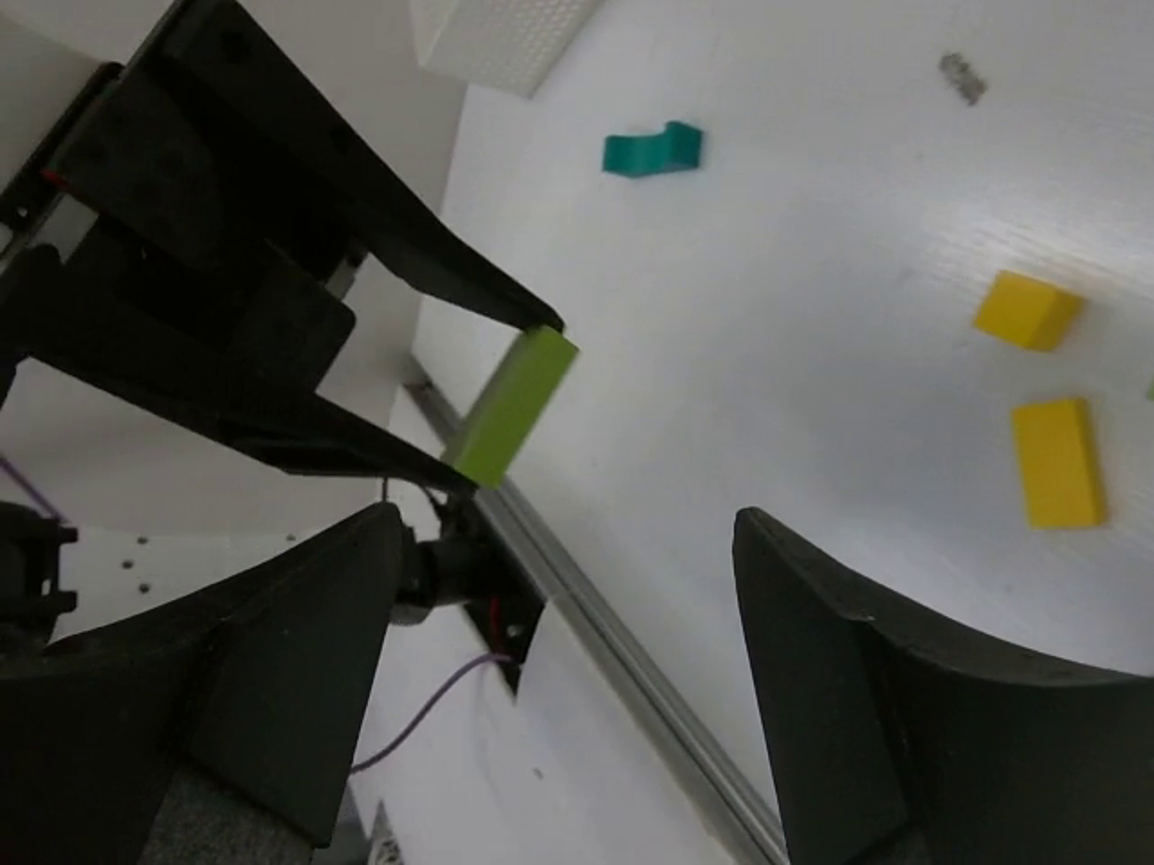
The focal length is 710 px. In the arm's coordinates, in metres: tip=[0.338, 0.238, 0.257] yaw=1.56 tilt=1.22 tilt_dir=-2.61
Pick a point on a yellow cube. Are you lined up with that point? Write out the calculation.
Yellow cube: pixel (1028, 310)
Where the gripper would land if lowered vertically: (1046, 499)
Gap right in the image ≈ 0.002 m
Gap up in the image ≈ 0.074 m
Image right, in the arm's axes = (cos(yaw), sin(yaw)) = (cos(1.56), sin(1.56)) = (0.011, 1.000)
Image up, in the arm's axes = (-sin(yaw), cos(yaw)) = (-1.000, 0.011)
Move = gap right × image right + gap up × image up = 0.002 × (0.011, 1.000) + 0.074 × (-1.000, 0.011) = (-0.074, 0.003) m
Goal = tip + move = (0.338, 0.238) + (-0.074, 0.003) = (0.264, 0.241) m
Length of the move = √((-0.074)² + 0.003²) = 0.074 m
Lined up (within 0.02 m)? 0.074 ≥ 0.02, so no
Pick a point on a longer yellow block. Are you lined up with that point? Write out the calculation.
Longer yellow block: pixel (1052, 431)
Where the gripper would land if lowered vertically: (1046, 499)
Gap right in the image ≈ 0.003 m
Gap up in the image ≈ 0.027 m
Image right, in the arm's axes = (cos(yaw), sin(yaw)) = (cos(1.56), sin(1.56)) = (0.011, 1.000)
Image up, in the arm's axes = (-sin(yaw), cos(yaw)) = (-1.000, 0.011)
Move = gap right × image right + gap up × image up = 0.003 × (0.011, 1.000) + 0.027 × (-1.000, 0.011) = (-0.027, 0.003) m
Goal = tip + move = (0.338, 0.238) + (-0.027, 0.003) = (0.311, 0.241) m
Length of the move = √((-0.027)² + 0.003²) = 0.027 m
Lined up (within 0.02 m)? 0.027 ≥ 0.02, so no
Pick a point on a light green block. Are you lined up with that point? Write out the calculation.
Light green block: pixel (511, 404)
Where the gripper would land if lowered vertically: (1046, 499)
Gap right in the image ≈ -0.056 m
Gap up in the image ≈ 0.029 m
Image right, in the arm's axes = (cos(yaw), sin(yaw)) = (cos(1.56), sin(1.56)) = (0.011, 1.000)
Image up, in the arm's axes = (-sin(yaw), cos(yaw)) = (-1.000, 0.011)
Move = gap right × image right + gap up × image up = -0.056 × (0.011, 1.000) + 0.029 × (-1.000, 0.011) = (-0.030, -0.056) m
Goal = tip + move = (0.338, 0.238) + (-0.030, -0.056) = (0.308, 0.182) m
Length of the move = √((-0.030)² + (-0.056)²) = 0.064 m
Lined up (within 0.02 m)? 0.064 ≥ 0.02, so no
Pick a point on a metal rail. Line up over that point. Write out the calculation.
Metal rail: pixel (740, 819)
Where the gripper would land if lowered vertically: (1046, 499)
Gap right in the image ≈ -0.181 m
Gap up in the image ≈ -0.198 m
Image right, in the arm's axes = (cos(yaw), sin(yaw)) = (cos(1.56), sin(1.56)) = (0.011, 1.000)
Image up, in the arm's axes = (-sin(yaw), cos(yaw)) = (-1.000, 0.011)
Move = gap right × image right + gap up × image up = -0.181 × (0.011, 1.000) + (-0.198) × (-1.000, 0.011) = (0.196, -0.183) m
Goal = tip + move = (0.338, 0.238) + (0.196, -0.183) = (0.534, 0.055) m
Length of the move = √(0.196² + (-0.183)²) = 0.268 m
Lined up before the move (within 0.02 m)? 0.268 ≥ 0.02, so no
